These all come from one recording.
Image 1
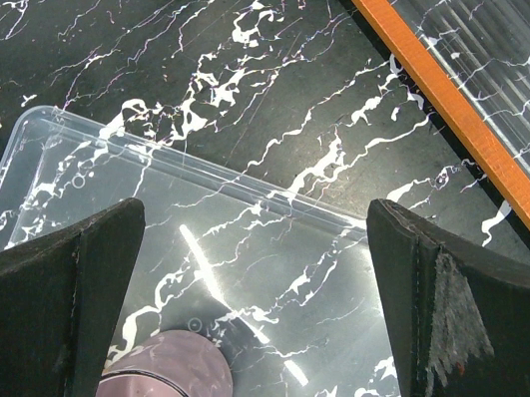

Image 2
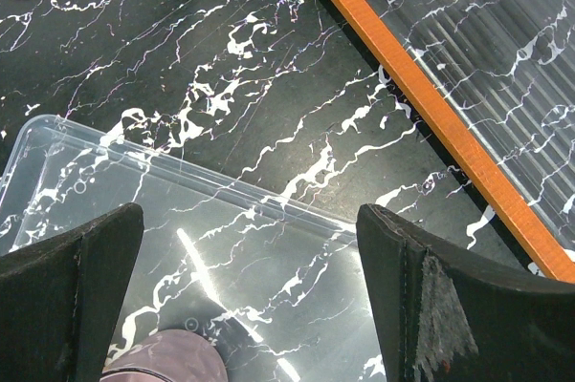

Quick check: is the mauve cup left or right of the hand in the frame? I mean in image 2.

Left

